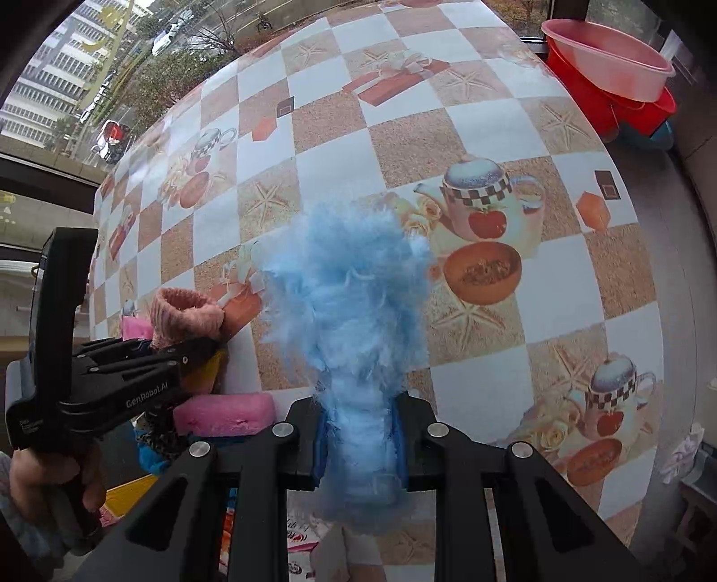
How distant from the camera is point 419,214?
0.589ft

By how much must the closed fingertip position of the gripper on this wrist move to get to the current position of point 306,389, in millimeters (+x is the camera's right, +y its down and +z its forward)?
(-42, 26, 67)

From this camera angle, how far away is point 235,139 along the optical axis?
0.773 feet

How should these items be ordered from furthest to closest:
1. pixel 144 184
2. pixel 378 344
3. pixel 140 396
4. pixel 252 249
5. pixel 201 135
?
pixel 144 184, pixel 201 135, pixel 252 249, pixel 140 396, pixel 378 344

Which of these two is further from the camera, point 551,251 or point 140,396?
point 551,251

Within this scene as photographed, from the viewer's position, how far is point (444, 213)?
17.5cm

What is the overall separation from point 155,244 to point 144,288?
57mm

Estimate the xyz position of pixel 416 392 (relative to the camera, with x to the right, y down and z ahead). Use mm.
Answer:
(36, 57, 174)

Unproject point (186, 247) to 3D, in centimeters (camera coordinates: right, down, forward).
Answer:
(-18.5, -6.2, 24.5)

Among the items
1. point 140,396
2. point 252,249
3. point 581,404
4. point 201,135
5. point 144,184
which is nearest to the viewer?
point 140,396

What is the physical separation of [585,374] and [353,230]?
0.180m

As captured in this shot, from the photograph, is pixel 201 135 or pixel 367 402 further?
pixel 201 135

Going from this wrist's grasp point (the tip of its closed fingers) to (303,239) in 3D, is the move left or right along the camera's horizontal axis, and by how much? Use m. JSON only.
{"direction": "left", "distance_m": 0.020}

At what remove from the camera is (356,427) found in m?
0.086

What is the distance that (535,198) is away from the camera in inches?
6.10

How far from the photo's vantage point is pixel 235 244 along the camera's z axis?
224 millimetres

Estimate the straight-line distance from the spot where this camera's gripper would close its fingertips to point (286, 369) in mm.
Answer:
94

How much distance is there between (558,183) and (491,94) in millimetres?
97

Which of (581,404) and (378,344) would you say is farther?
(581,404)

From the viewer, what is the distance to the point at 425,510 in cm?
16.5

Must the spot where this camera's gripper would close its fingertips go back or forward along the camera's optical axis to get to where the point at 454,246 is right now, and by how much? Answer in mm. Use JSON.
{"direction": "forward", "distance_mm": 43}

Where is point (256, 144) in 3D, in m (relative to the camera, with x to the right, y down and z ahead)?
(-0.104, -0.160, 0.226)

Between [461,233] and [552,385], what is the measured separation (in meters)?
0.121

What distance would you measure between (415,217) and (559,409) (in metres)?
0.168

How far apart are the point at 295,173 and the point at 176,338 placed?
0.166 meters

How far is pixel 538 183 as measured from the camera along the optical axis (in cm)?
15.4

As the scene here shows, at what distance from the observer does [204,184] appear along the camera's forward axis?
0.244 meters
